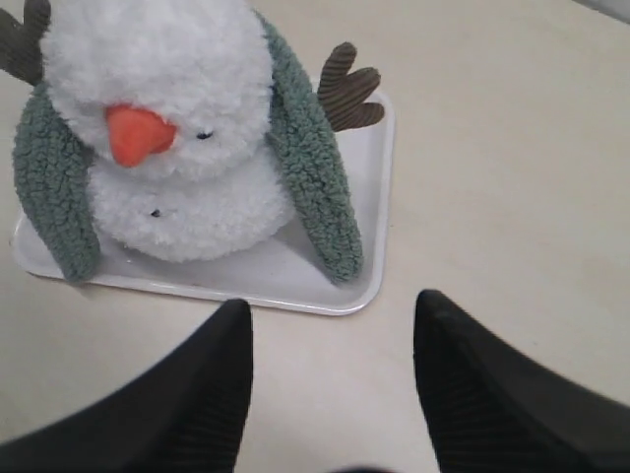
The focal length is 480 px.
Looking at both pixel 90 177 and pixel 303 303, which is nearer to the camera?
pixel 90 177

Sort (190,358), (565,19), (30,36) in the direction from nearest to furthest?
(190,358)
(30,36)
(565,19)

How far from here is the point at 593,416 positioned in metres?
0.063

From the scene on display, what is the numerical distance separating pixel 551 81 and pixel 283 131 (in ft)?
0.883

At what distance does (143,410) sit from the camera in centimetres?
6.8

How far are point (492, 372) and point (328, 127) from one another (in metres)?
0.192

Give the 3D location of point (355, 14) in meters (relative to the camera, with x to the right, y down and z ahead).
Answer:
(0.037, -0.180, 0.432)

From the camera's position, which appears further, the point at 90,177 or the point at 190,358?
the point at 90,177

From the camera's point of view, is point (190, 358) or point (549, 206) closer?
point (190, 358)

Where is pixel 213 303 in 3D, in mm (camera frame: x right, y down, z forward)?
(-68, 58, 329)

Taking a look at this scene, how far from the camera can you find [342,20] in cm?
42.9

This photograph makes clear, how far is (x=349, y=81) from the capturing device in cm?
25.2

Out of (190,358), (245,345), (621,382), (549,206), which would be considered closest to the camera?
(190,358)

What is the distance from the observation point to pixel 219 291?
0.326 m

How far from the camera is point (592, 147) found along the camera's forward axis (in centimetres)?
37.9

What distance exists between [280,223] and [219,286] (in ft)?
0.222

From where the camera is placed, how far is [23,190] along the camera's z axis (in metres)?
0.260

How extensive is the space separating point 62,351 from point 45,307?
0.107 feet

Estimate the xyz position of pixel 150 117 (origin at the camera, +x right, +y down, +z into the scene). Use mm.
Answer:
(-67, -41, 198)

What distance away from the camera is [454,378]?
3.54 inches

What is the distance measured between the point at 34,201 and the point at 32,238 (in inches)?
3.76

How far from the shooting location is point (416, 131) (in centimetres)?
38.4

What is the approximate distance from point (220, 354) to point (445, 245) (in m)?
0.279
